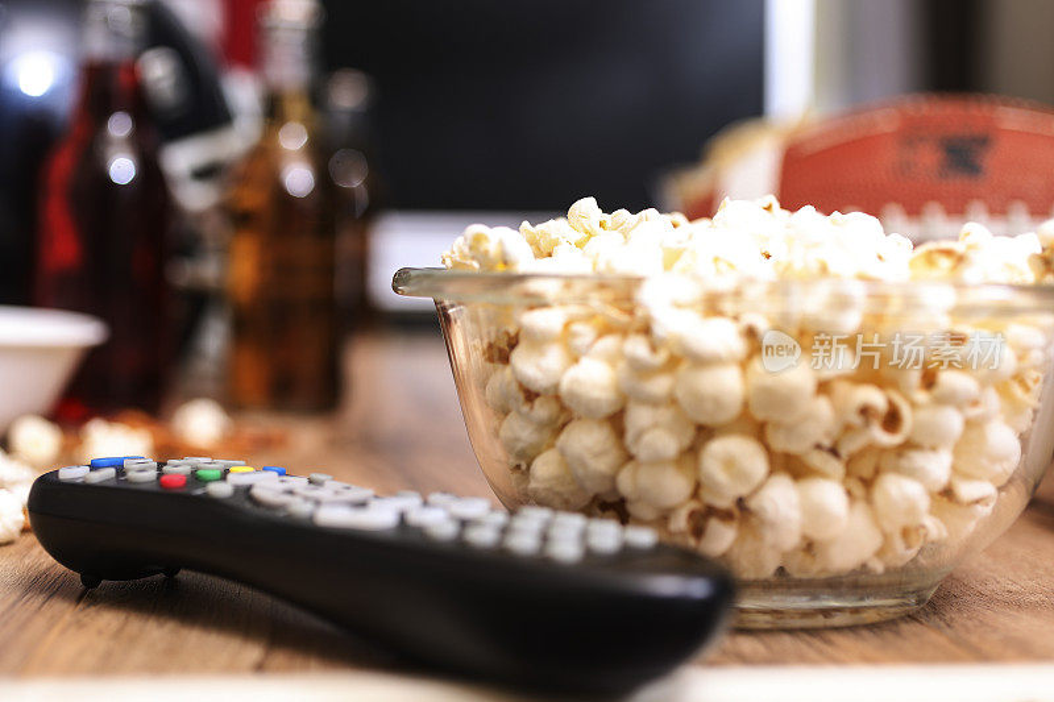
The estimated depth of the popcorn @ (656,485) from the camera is 41.4 centimetres.
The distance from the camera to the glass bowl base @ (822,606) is 43.3 centimetres.
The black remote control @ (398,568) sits 38.4 centimetres from the camera.
